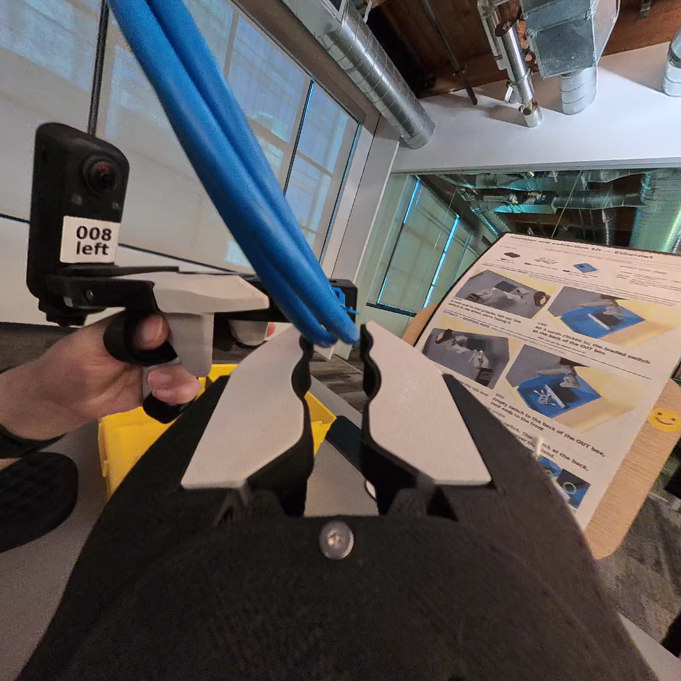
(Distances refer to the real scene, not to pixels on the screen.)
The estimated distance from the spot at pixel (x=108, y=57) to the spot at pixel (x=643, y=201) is 5.01 m.
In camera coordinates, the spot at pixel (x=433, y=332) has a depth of 0.49 m.
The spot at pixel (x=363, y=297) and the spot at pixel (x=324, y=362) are 1.03 m apart.
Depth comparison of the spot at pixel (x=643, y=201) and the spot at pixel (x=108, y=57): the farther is the spot at pixel (x=643, y=201).
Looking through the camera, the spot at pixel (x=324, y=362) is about 3.62 m away.
